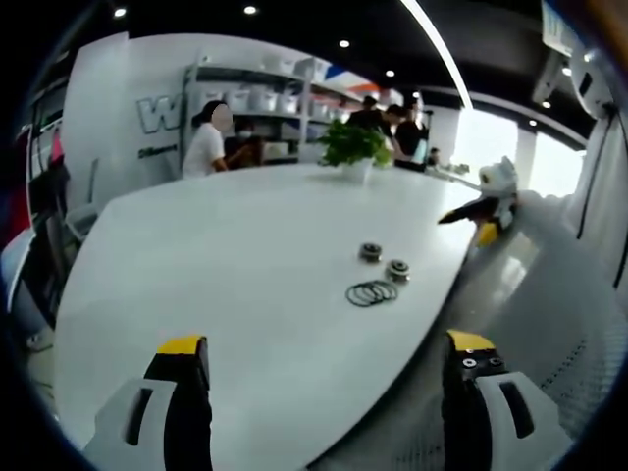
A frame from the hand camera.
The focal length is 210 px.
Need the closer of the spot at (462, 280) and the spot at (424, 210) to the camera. The spot at (462, 280)
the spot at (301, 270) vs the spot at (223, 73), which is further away The spot at (223, 73)
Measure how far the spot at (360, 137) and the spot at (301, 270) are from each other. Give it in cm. 75.1 cm
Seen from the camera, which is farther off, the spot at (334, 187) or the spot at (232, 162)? The spot at (232, 162)
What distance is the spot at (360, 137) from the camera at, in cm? 84.0 cm
